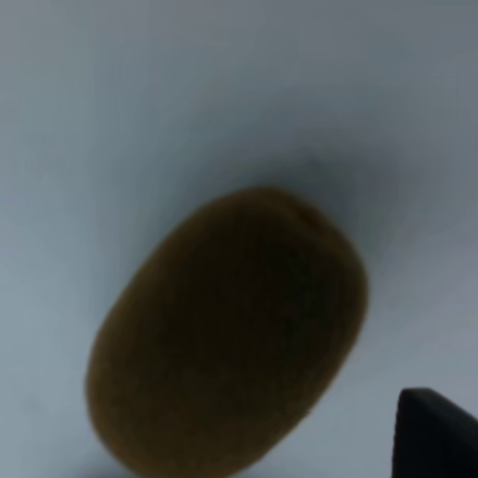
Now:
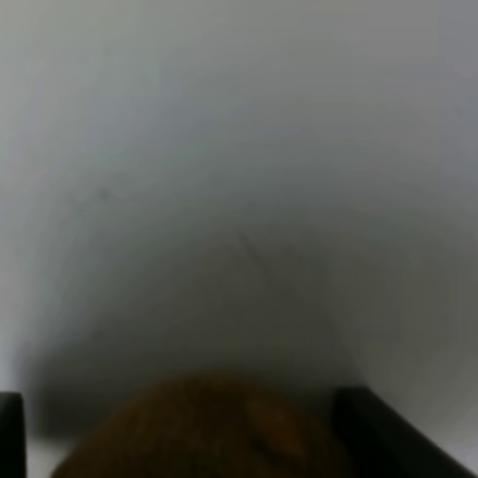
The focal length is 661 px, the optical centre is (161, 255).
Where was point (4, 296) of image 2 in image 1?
[135, 182]
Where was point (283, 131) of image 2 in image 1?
[326, 78]
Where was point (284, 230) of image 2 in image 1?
[323, 145]
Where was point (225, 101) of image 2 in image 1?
[290, 57]
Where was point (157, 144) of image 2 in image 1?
[244, 83]
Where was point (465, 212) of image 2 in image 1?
[443, 138]
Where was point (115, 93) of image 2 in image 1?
[220, 48]
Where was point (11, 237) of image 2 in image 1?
[144, 141]
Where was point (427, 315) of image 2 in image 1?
[416, 209]
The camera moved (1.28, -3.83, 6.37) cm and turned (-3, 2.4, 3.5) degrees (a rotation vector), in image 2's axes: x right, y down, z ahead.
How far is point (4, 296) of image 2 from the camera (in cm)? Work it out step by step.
Match in image 1: (135, 182)
Lens distortion: small
With the camera's turn undone = (135, 182) rotated by (3, -2.4, -3.5) degrees = (101, 149)
Parallax in y = 149 - 296 = -147 px
Pixels from centre = 149 - 255 = -106 px
Depth = (focal length × move down - pixels from centre × move ahead) / parallax = (661 × (-3.83) - (-106) × 6.37) / (-147) = (-2531.63 - (-675.22)) / (-147) = -1856.41 / (-147) = 12.6 cm
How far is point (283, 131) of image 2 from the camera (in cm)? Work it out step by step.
Match in image 1: (326, 78)
Lens distortion: small
With the camera's turn undone = (326, 78) rotated by (3, -2.4, -3.5) degrees = (287, 33)
Parallax in y = 33 - 131 = -98 px
Pixels from centre = 33 - 255 = -222 px
Depth = (focal length × move down - pixels from centre × move ahead) / parallax = (661 × (-3.83) - (-222) × 6.37) / (-98) = (-2531.63 - (-1414.14)) / (-98) = -1117.49 / (-98) = 11.4 cm
